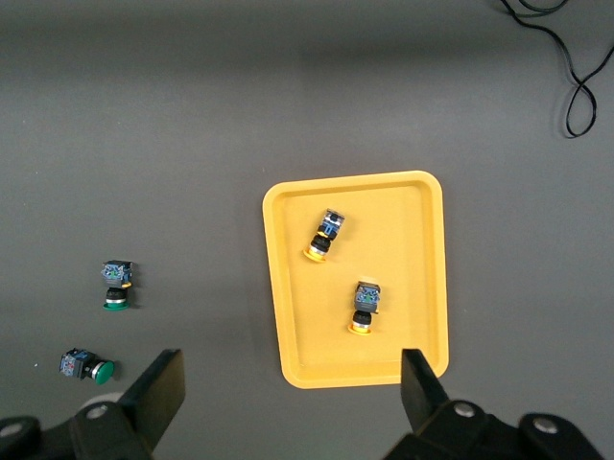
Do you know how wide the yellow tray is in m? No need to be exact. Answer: 0.27
